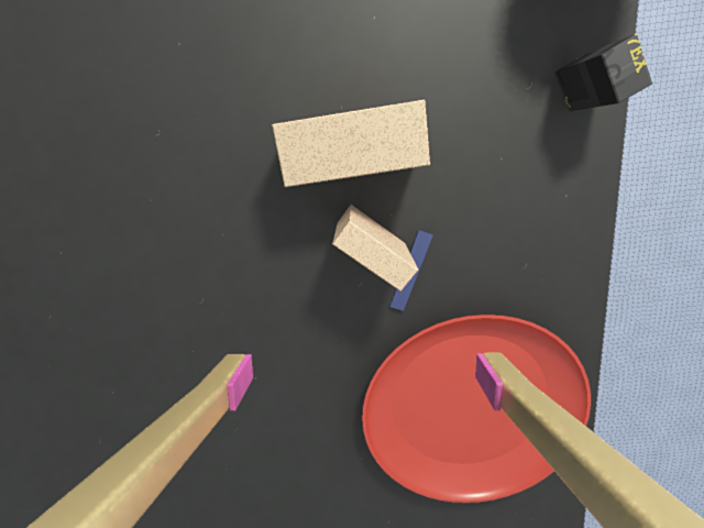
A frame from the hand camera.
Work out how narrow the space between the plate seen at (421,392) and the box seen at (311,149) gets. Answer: 14 cm
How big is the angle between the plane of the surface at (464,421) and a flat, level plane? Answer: 0°
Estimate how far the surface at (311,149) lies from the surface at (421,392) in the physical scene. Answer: 27 cm
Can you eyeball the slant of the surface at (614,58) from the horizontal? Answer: 0°
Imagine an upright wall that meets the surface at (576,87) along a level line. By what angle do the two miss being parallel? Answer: 0°
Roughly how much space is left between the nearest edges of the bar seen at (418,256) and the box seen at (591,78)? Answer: 15 cm
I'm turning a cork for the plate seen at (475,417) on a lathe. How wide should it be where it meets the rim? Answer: 22 cm
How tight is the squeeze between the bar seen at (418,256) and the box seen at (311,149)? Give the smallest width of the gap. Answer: 6 cm
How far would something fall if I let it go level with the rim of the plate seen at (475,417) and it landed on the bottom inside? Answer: 2 cm
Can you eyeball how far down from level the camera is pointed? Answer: 72°
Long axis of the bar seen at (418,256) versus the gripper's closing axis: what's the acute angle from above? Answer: 72°
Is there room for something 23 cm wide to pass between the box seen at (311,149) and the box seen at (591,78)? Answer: Nope
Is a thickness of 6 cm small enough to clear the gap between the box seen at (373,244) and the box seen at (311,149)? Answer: Nope
